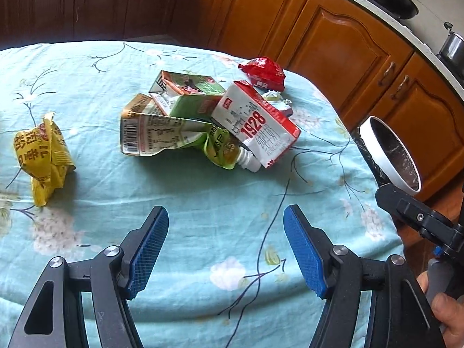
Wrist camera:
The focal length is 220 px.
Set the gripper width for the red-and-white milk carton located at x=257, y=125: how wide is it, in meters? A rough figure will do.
0.05 meters
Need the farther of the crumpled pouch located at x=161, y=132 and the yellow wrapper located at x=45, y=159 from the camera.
The crumpled pouch
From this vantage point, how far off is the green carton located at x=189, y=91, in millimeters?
220 millimeters
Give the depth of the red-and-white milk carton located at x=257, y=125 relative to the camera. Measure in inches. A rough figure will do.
9 inches
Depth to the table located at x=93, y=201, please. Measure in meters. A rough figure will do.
0.16 meters
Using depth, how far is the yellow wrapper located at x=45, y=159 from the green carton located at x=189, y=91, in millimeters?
157 millimeters
